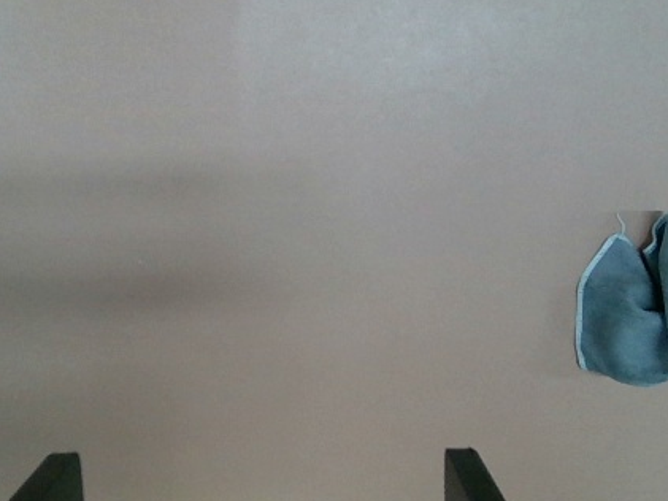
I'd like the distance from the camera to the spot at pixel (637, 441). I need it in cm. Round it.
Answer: 68 centimetres
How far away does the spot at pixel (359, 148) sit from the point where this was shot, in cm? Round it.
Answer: 57 centimetres
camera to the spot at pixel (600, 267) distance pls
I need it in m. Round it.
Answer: 0.62 metres
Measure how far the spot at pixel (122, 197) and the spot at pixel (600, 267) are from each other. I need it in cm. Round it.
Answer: 47 centimetres
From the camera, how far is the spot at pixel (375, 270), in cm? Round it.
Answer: 60 centimetres
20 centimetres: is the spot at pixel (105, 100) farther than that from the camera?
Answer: Yes
